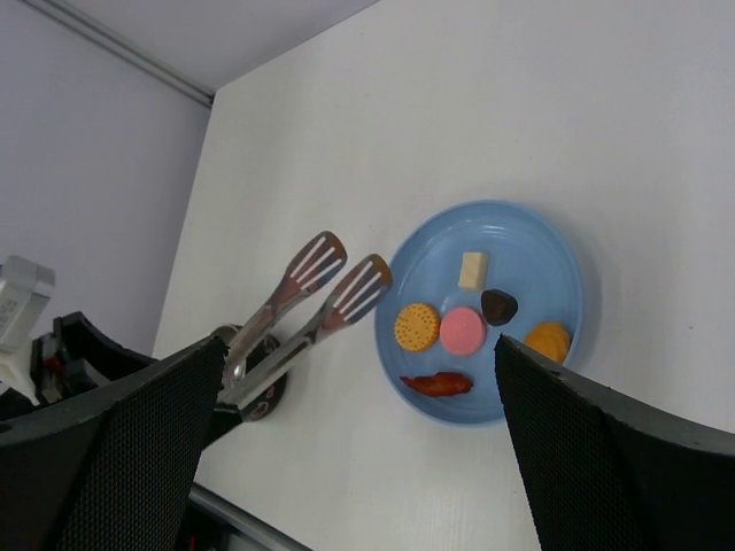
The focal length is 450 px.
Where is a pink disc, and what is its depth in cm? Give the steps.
Position in the image: (463, 330)
Edges: (463, 307), (463, 355)
Size in the image = 355 - 307 = 48 px
Actual size ≈ 4.3 cm
Distance from the camera = focal length × actual size / size in the image = 450 × 4.3 / 48 = 40.3 cm
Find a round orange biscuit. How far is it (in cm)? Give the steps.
Position in the image: (417, 324)
Edges: (417, 303), (417, 351)
Size in the image = 351 - 303 = 48 px
Actual size ≈ 4.6 cm
Distance from the camera = focal length × actual size / size in the image = 450 × 4.6 / 48 = 43.1 cm
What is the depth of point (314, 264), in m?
0.354
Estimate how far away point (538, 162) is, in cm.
40.8
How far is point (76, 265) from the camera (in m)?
0.788
